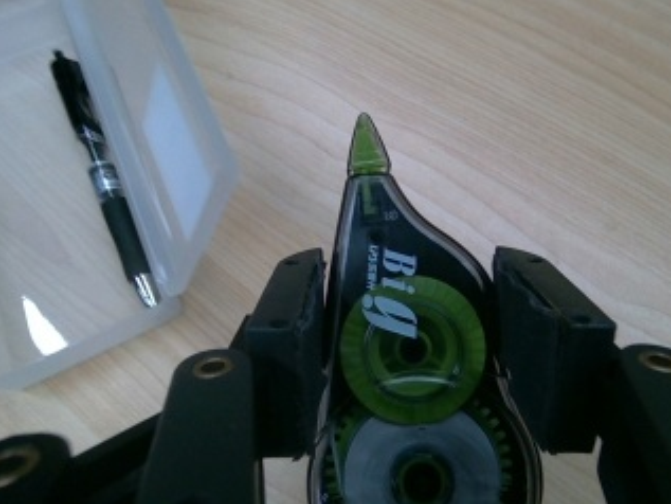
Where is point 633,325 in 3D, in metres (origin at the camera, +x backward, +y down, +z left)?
(-0.172, 0.029, -0.118)

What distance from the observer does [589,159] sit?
0.20 m

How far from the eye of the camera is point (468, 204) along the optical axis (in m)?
0.20

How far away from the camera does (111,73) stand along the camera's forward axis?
23.8 cm

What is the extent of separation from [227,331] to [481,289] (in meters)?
0.12

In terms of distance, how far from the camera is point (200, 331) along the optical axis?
18.7 centimetres

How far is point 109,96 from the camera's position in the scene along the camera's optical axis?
0.764ft

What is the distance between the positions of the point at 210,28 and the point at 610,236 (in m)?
0.22

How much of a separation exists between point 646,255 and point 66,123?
26.9cm

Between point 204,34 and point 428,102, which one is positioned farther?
point 204,34

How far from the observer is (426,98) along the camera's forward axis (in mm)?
217

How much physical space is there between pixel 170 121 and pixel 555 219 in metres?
0.18

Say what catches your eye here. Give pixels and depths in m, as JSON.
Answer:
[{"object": "green correction-tape dispenser", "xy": [396, 316], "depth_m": 0.084}]

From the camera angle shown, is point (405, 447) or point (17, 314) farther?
point (17, 314)

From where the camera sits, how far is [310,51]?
23.3cm

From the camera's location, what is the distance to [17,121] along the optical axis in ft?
0.76

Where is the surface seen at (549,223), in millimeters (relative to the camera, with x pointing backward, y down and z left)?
(-189, -12, -92)

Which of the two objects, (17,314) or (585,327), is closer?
(585,327)
